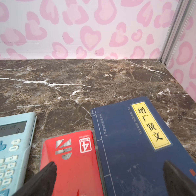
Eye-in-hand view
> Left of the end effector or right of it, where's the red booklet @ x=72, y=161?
Left.
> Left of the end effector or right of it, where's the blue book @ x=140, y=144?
Right.
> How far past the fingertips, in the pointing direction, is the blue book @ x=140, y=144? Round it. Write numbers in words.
Seven centimetres.
